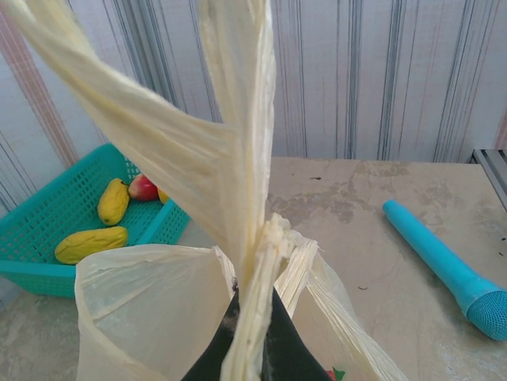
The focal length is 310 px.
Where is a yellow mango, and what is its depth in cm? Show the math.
Position in the image: (80, 245)
Endpoints: (56, 255), (126, 229)
Size in pixels = sqrt((126 - 56)**2 + (255 - 229)**2) = 75 px
Real size ~ 12.2 cm
Distance = focal length * real size / size in pixels = 310 * 12.2 / 75 = 50.4 cm
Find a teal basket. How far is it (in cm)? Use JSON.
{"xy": [62, 209], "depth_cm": 54.2}
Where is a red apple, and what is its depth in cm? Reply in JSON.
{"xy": [141, 188], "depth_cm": 60.9}
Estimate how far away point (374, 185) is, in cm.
58.5
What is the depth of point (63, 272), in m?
0.347
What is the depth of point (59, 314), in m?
0.426
